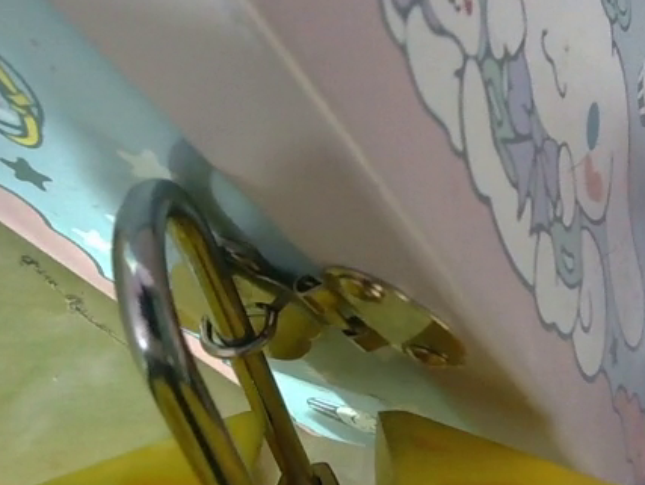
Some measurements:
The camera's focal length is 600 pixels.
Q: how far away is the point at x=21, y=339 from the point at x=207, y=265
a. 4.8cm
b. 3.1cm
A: a. 4.8cm
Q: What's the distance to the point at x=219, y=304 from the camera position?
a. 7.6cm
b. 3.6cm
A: a. 7.6cm
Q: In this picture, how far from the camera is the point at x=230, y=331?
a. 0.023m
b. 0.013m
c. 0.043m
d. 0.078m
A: d. 0.078m
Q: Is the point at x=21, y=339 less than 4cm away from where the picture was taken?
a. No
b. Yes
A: a. No
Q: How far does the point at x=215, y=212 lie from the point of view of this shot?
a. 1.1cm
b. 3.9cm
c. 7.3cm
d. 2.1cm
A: c. 7.3cm
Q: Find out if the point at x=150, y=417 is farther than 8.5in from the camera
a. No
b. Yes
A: a. No
